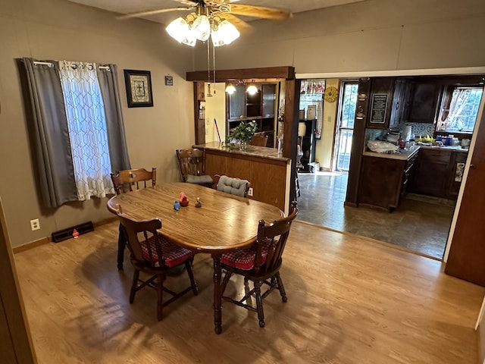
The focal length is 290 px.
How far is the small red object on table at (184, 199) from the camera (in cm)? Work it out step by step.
Edge pixels: (182, 192), (182, 207)
True size: about 13.6 cm
Apparent size = 207 - 192 = 15 px
Depth = focal length * true size / apparent size = 290 * 13.6 / 15 = 262.9 cm
